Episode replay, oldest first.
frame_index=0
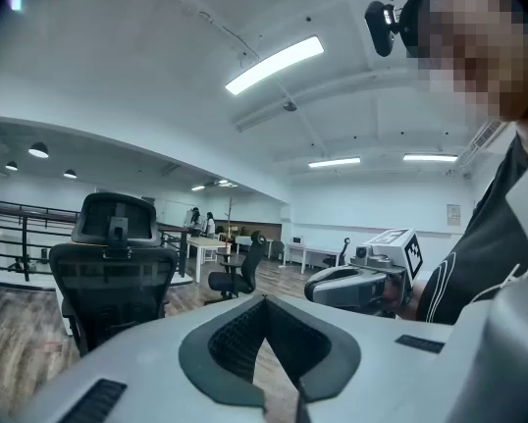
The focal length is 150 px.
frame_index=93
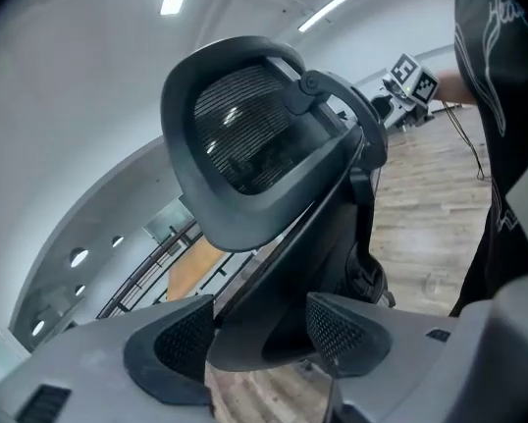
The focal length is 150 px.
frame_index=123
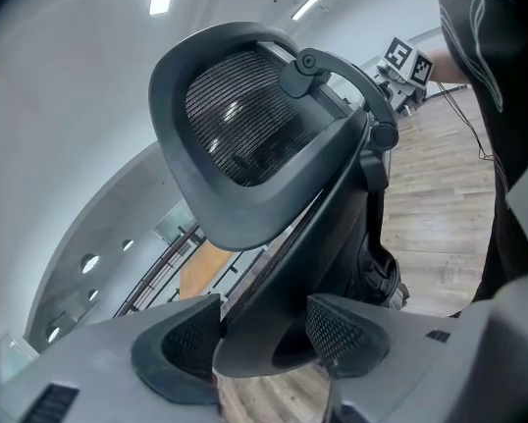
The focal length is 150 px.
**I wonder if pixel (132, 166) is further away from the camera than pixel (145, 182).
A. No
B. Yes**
A.

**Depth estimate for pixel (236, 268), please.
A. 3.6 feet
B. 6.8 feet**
B.

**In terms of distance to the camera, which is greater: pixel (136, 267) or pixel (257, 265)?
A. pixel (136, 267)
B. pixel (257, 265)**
A.

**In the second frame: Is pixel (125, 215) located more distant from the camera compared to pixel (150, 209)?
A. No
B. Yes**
A.

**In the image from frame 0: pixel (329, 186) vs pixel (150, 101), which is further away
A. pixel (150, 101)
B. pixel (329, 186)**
B.

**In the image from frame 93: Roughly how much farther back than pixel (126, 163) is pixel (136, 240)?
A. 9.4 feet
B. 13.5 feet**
B.

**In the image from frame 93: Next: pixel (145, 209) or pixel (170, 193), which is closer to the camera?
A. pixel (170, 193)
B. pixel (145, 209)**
B.

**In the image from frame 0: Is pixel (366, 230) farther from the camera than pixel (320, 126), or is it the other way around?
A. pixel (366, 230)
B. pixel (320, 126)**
A.

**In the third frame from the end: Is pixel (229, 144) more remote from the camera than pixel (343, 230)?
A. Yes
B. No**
B.

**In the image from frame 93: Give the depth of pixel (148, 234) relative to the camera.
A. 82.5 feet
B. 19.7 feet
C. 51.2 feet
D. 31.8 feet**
B.

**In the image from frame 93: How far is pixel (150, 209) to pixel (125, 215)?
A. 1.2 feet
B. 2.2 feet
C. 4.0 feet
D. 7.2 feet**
C.

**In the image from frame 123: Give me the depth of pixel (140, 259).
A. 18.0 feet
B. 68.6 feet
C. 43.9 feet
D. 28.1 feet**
A.

